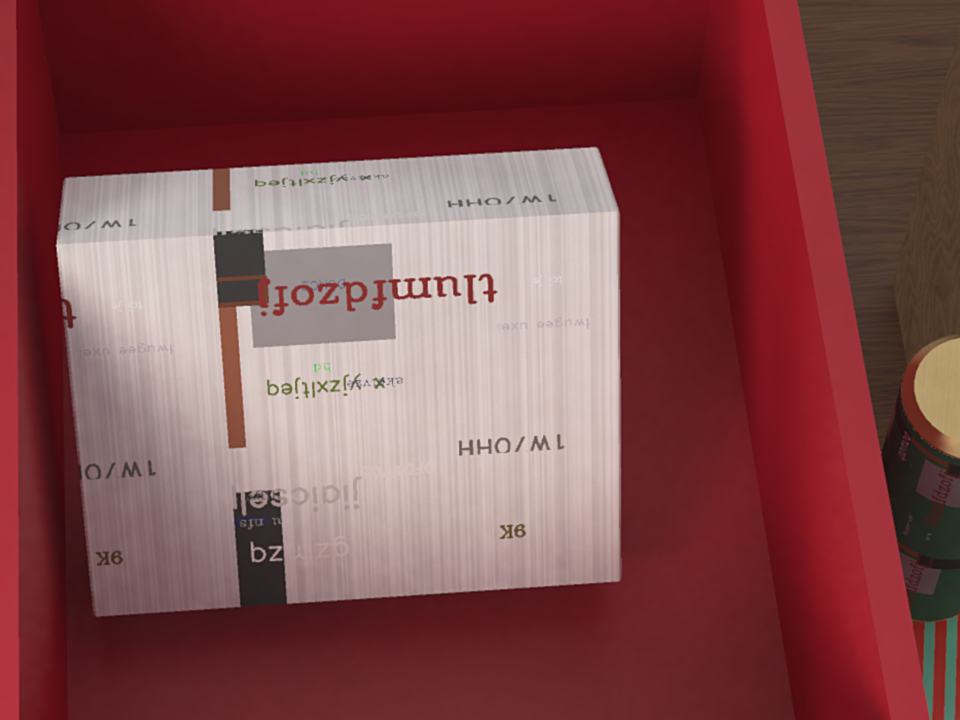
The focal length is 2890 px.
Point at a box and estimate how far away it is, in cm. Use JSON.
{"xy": [345, 378], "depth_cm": 104.5}
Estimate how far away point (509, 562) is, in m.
1.085
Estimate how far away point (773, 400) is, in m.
1.103
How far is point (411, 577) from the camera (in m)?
1.084
